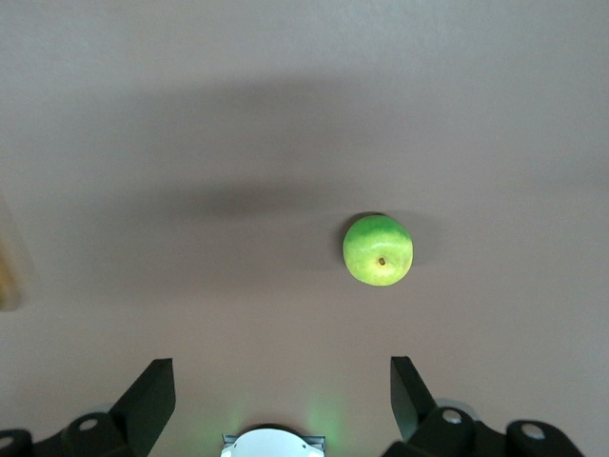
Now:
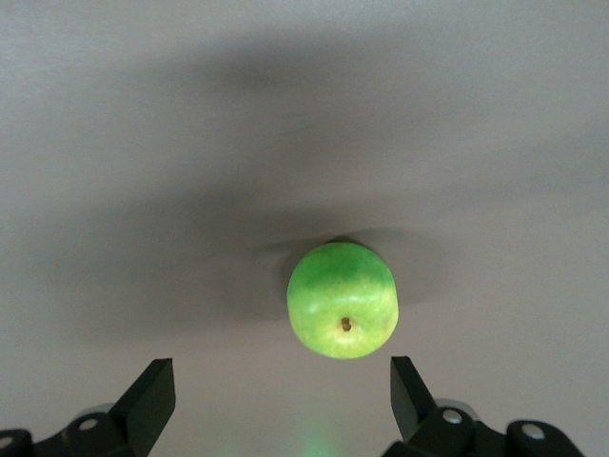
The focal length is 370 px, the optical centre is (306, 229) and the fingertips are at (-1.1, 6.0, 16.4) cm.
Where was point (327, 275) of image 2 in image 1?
[375, 229]
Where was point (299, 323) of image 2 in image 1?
[354, 257]
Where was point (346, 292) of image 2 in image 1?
[385, 240]
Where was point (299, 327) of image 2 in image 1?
[353, 261]
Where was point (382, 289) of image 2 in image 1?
[406, 241]
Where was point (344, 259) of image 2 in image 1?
[384, 221]
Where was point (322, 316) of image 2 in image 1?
[370, 252]
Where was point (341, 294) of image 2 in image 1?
[382, 241]
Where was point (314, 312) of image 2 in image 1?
[365, 250]
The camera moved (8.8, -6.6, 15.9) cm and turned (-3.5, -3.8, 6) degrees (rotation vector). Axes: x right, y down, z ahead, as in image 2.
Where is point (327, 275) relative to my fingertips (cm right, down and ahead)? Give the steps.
Match in image 1: (375, 229)
Lens distortion: small
Without the rotation = (375, 229) rotated by (3.5, 3.8, -6) degrees = (399, 198)
Parallax in y = 198 - 275 = -77 px
Pixels from centre = 198 - 229 = -31 px
Depth = (focal length × move down - pixels from centre × move ahead) / parallax = (370 × (-6.6) - (-31) × 15.9) / (-77) = (-2442 - (-492.9)) / (-77) = -1949.1 / (-77) = 25.3 cm
Right of the camera = (x - centre x) × depth / focal length = (327 - 306) × 25.3 / 370 = 1.4 cm
Down from the camera = (y - centre y) × depth / focal length = (275 - 229) × 25.3 / 370 = 3.1 cm
From the fingertips = (right, down, depth) - fingertips = (1.4, 3.1, 25.3) - (-1.1, 6.0, 16.4) = (2.5, -2.9, 8.9) cm
Between the fingers? no
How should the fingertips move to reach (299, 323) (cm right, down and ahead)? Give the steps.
Match in image 1: (354, 257)
Lens distortion: small
Without the rotation = (354, 257) rotated by (3.5, 3.8, -6) degrees = (381, 228)
Parallax in y = 228 - 323 = -95 px
Pixels from centre = 228 - 229 = -1 px
Depth = (focal length × move down - pixels from centre × move ahead) / parallax = (370 × (-6.6) - (-1) × 15.9) / (-95) = (-2442 - (-15.9)) / (-95) = -2426.1 / (-95) = 25.5 cm
Right of the camera = (x - centre x) × depth / focal length = (299 - 306) × 25.5 / 370 = -0.5 cm
Down from the camera = (y - centre y) × depth / focal length = (323 - 229) × 25.5 / 370 = 6.5 cm
From the fingertips = (right, down, depth) - fingertips = (-0.5, 6.5, 25.5) - (-1.1, 6.0, 16.4) = (0.6, 0.5, 9.1) cm
Between the fingers? no
